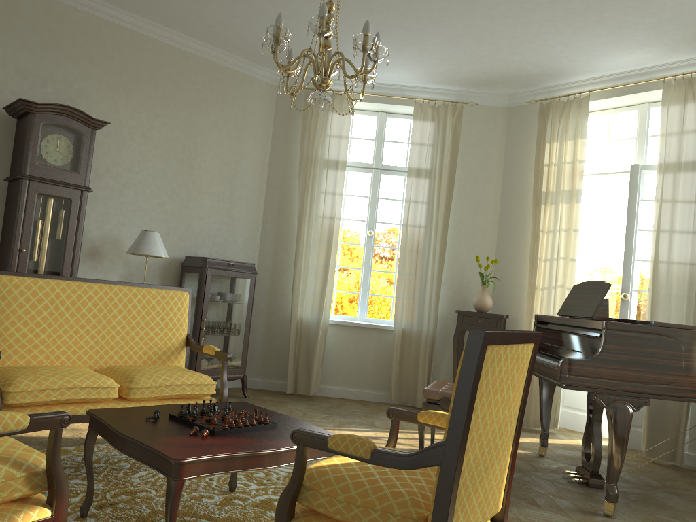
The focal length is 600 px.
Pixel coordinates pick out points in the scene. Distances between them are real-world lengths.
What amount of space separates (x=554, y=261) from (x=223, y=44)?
4.07 meters

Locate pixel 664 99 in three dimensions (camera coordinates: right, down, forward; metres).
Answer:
(2.90, -1.48, 5.52)

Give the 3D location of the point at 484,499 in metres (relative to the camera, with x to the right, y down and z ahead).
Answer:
(0.46, 0.80, 2.01)

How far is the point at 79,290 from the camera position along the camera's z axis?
12.2 ft

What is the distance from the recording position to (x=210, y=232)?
648cm

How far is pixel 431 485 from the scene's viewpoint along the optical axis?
1.96 meters

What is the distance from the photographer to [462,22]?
521 centimetres

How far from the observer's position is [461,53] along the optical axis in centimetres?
585

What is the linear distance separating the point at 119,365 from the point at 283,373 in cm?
312

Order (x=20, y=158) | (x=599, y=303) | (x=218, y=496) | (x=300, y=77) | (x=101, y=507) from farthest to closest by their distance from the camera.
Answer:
(x=300, y=77) > (x=20, y=158) > (x=599, y=303) > (x=218, y=496) > (x=101, y=507)

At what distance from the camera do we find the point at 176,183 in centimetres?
619

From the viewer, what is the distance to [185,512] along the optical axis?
9.75ft

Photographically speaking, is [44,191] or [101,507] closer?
[101,507]

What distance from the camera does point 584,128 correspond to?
6.05 meters

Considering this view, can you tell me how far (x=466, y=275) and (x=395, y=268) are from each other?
0.85 m

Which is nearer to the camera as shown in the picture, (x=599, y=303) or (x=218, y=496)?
(x=218, y=496)

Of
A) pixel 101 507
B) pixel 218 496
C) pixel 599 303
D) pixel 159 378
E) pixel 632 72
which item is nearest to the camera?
pixel 101 507

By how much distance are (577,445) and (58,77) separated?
576cm

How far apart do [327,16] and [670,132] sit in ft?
12.9

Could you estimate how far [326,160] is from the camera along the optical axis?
679cm

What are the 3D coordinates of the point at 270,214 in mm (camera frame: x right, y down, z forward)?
(-888, -536, 6939)

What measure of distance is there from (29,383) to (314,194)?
4170 mm
